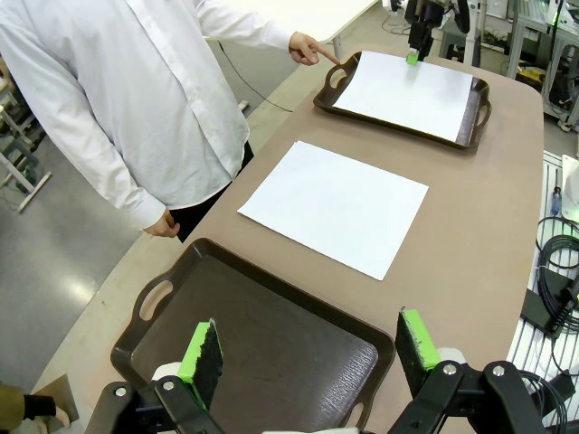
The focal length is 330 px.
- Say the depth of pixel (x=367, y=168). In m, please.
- The camera is 0.632 m from pixel (x=367, y=168).
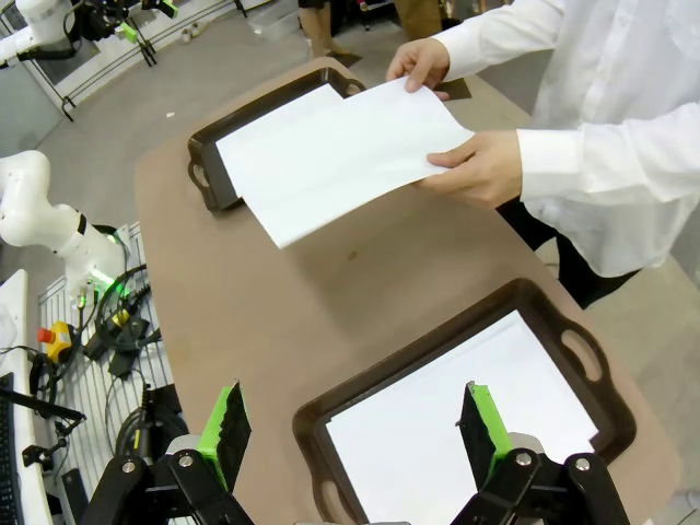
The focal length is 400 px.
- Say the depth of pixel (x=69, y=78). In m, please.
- The camera is 3.144 m from pixel (x=69, y=78).
